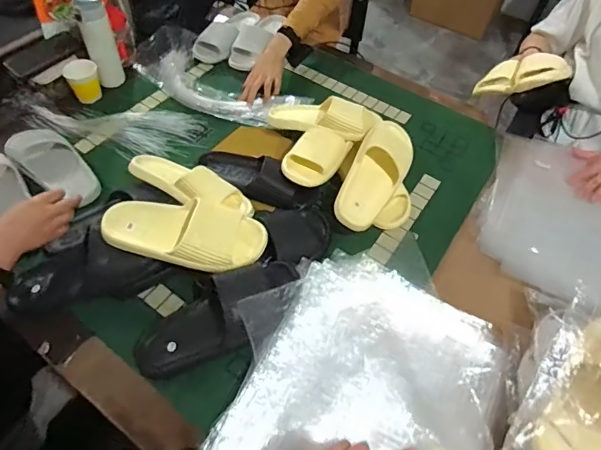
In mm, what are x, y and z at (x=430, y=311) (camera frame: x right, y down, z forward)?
(218, 139, 791)

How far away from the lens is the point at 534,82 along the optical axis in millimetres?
983

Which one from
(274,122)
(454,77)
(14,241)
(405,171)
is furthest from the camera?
(454,77)

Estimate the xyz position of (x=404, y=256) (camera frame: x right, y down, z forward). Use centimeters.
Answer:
(19.2, 5.4, 85.4)

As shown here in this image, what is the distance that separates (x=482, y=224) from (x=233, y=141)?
54.8 cm

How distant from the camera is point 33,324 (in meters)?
0.787

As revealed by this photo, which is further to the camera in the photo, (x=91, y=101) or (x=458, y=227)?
(x=91, y=101)

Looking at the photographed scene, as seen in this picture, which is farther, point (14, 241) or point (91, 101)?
point (91, 101)

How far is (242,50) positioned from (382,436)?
91.0 centimetres

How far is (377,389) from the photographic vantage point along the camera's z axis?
68.6cm

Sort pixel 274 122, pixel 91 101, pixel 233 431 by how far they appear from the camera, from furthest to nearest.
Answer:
pixel 91 101
pixel 274 122
pixel 233 431

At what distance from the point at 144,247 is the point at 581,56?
43.45 inches

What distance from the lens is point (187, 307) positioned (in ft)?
2.539

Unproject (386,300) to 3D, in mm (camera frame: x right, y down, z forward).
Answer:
(145, 121, 796)

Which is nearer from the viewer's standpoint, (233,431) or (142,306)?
(233,431)

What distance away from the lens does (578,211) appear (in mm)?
947

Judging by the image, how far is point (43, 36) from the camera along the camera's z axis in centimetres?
104.8

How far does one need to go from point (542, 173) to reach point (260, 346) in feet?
2.334

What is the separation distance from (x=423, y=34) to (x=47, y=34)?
172.1cm

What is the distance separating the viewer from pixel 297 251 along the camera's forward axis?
0.829 m

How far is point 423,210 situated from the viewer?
91.6cm

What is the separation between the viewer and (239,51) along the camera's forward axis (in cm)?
114.7

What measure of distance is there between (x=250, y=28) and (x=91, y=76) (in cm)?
39.6
